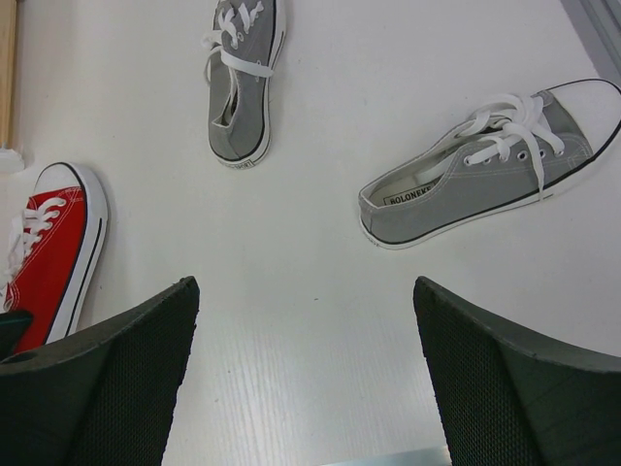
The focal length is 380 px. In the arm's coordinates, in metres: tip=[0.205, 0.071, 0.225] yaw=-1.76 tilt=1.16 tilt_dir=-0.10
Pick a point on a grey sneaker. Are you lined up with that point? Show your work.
Grey sneaker: pixel (522, 149)
Spot straight below the gripper: (356, 320)
Gap right in the picture ≈ 0.147 m
Gap up in the picture ≈ 0.129 m
Picture right, in the arm's axes = (cos(yaw), sin(yaw)) = (cos(-1.76), sin(-1.76)) = (-0.188, -0.982)
Picture up, in the arm's axes = (-sin(yaw), cos(yaw)) = (0.982, -0.188)
Move = gap right * picture right + gap up * picture up = 0.147 * (-0.188, -0.982) + 0.129 * (0.982, -0.188) = (0.099, -0.169) m
Target = tip + move = (0.205, 0.071) + (0.099, -0.169) = (0.304, -0.098) m
Distance to move = sqrt(0.099^2 + (-0.169)^2) = 0.196 m
Lined up (within 0.02 m)? 0.196 >= 0.02, so no
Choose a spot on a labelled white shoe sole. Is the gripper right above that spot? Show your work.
Labelled white shoe sole: pixel (68, 316)
Spot straight below the gripper: (356, 320)
Gap right in the picture ≈ -0.279 m
Gap up in the picture ≈ 0.009 m
Picture right, in the arm's axes = (cos(yaw), sin(yaw)) = (cos(-1.76), sin(-1.76)) = (-0.188, -0.982)
Picture up, in the arm's axes = (-sin(yaw), cos(yaw)) = (0.982, -0.188)
Move = gap right * picture right + gap up * picture up = -0.279 * (-0.188, -0.982) + 0.009 * (0.982, -0.188) = (0.061, 0.272) m
Target = tip + move = (0.205, 0.071) + (0.061, 0.272) = (0.266, 0.343) m
Distance to move = sqrt(0.061^2 + 0.272^2) = 0.279 m
Lined up (within 0.02 m)? 0.279 >= 0.02, so no
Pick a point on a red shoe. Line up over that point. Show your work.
Red shoe: pixel (59, 232)
Spot straight below the gripper: (356, 320)
Gap right in the picture ≈ -0.287 m
Gap up in the picture ≈ 0.090 m
Picture right, in the arm's axes = (cos(yaw), sin(yaw)) = (cos(-1.76), sin(-1.76)) = (-0.188, -0.982)
Picture up, in the arm's axes = (-sin(yaw), cos(yaw)) = (0.982, -0.188)
Move = gap right * picture right + gap up * picture up = -0.287 * (-0.188, -0.982) + 0.090 * (0.982, -0.188) = (0.142, 0.265) m
Target = tip + move = (0.205, 0.071) + (0.142, 0.265) = (0.347, 0.336) m
Distance to move = sqrt(0.142^2 + 0.265^2) = 0.301 m
Lined up to begin with (within 0.02 m)? 0.301 >= 0.02, so no
